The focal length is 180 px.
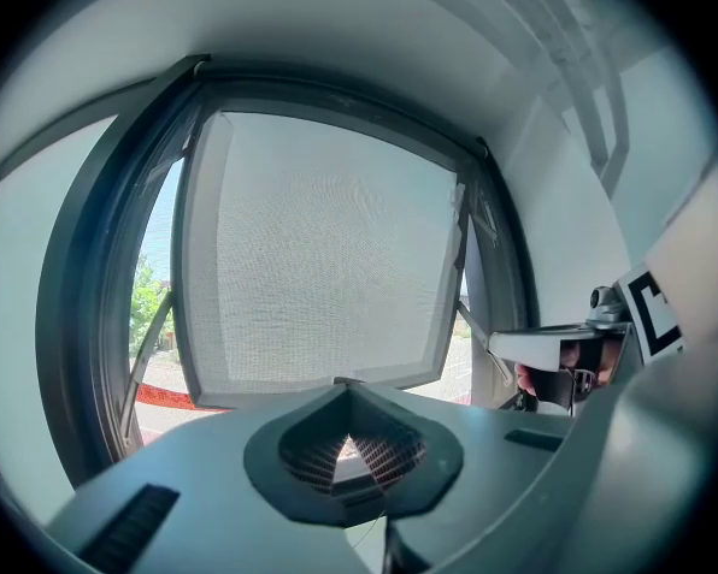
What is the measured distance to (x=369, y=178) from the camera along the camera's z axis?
1.489 ft

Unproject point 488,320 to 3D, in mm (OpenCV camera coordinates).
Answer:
(413, 107, 511)

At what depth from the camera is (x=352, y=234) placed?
45.8 centimetres

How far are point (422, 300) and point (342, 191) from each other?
0.400 metres

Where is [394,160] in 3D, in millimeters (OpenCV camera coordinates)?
(108, -374, 472)

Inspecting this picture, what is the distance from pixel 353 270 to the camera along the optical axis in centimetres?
47.3

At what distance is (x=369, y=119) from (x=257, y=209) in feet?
1.162

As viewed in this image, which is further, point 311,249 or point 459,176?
point 459,176

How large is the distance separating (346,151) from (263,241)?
0.321 meters

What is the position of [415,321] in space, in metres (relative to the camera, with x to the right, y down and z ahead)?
(0.182, 0.113, 0.575)

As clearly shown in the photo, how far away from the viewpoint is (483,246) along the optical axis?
521 millimetres

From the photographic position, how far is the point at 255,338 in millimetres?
403

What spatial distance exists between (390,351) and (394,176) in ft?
1.758

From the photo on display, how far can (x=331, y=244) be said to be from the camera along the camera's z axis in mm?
443

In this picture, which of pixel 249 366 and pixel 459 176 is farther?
pixel 459 176

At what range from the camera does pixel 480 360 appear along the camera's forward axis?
21.56 inches

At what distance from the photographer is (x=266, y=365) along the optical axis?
1.383ft

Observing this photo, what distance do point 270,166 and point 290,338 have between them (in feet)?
1.405

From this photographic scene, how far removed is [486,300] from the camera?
0.523 meters

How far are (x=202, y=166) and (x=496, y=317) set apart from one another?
86.8 centimetres

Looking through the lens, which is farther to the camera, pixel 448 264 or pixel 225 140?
pixel 448 264
